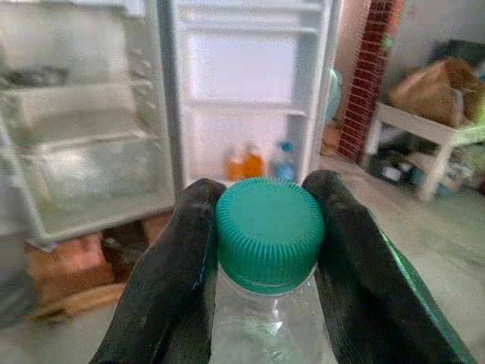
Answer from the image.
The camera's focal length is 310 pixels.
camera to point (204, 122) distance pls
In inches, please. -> about 34 in
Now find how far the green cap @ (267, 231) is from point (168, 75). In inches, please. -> about 32 in
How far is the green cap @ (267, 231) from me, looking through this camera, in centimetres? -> about 8 cm
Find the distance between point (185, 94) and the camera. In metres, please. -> about 0.83 m
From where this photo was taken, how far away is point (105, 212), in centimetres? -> about 90 cm
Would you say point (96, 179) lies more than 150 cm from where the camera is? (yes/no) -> no
